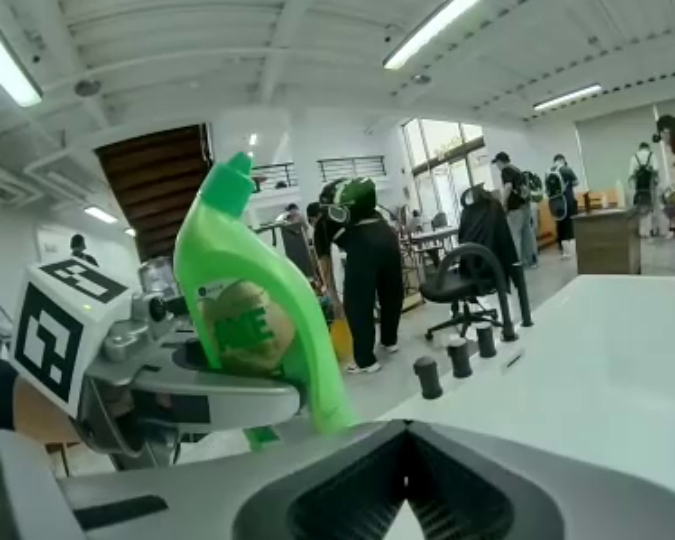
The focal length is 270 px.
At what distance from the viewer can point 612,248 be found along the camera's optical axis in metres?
1.464

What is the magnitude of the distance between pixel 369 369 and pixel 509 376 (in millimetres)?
1506

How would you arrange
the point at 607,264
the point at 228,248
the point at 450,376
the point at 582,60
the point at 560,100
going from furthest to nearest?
the point at 560,100 → the point at 582,60 → the point at 607,264 → the point at 450,376 → the point at 228,248

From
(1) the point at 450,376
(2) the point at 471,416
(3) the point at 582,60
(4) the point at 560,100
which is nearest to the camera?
(2) the point at 471,416

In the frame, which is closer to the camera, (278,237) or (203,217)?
(203,217)

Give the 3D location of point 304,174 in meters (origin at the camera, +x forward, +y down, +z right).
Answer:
(3.233, -1.126, -0.415)

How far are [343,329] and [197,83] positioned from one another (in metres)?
2.901

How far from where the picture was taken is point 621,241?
1.386 m

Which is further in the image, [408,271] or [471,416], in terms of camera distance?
[408,271]

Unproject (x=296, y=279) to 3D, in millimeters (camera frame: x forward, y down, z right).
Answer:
(189, 6, -28)

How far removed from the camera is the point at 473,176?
4.481 meters

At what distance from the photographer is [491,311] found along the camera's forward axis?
76.16 inches

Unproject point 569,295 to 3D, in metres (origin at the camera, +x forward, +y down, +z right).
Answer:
(0.757, 0.082, 0.830)

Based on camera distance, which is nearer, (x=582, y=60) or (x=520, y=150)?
(x=582, y=60)

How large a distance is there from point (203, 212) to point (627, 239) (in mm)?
2539

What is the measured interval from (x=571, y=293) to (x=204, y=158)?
4082 millimetres

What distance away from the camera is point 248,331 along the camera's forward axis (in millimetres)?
179

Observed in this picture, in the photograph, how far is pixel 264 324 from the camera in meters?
0.178

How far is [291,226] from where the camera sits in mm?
3520

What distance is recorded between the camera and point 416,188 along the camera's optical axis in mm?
4987

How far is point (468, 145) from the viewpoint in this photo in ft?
14.531

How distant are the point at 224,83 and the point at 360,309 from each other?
2804 millimetres

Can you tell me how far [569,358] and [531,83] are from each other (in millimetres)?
4866
